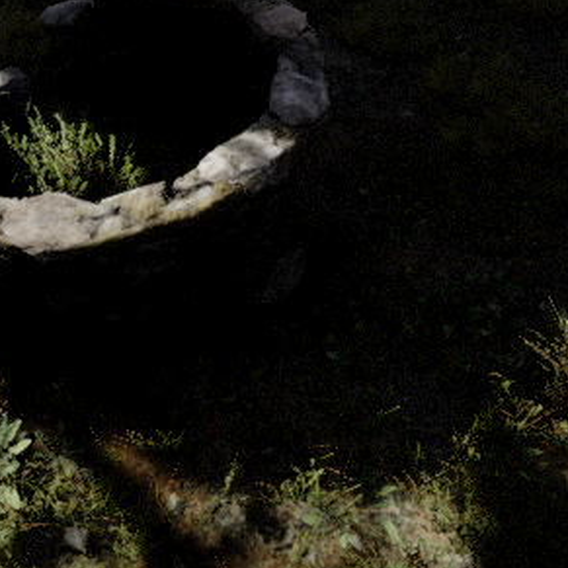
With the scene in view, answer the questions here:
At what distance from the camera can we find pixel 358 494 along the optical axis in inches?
88.5

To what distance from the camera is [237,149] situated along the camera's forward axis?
86.6 inches

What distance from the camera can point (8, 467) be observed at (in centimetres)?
203

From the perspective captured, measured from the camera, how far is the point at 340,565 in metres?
2.07

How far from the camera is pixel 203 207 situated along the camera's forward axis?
6.88 ft

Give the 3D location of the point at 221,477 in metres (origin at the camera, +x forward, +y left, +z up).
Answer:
(2.22, 0.23, -0.62)

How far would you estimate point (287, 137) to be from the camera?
2309 millimetres

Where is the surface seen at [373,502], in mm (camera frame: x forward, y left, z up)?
(2235, -261, -677)

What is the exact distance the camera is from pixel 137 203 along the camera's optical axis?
2.09 metres

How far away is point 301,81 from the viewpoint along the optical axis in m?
2.44

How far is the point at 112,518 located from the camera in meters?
2.06

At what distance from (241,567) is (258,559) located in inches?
2.3

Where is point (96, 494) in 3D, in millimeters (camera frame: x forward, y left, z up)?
(1994, 595, -628)
